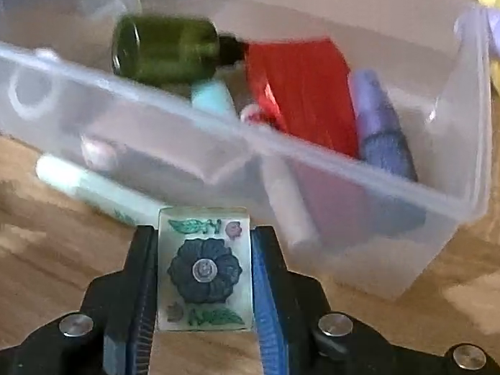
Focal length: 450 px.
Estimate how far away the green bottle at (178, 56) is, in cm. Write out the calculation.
Real size ≈ 3.9 cm
Opposite edges: (176, 84), (181, 17)
Apparent size = √((181 − 176)² + (84 − 17)²) = 67 px
Distance = focal length × real size ÷ apparent size = 450 × 3.9 ÷ 67 = 26.2 cm
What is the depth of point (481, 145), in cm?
13.6
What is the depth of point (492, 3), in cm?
28.6
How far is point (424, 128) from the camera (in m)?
0.248
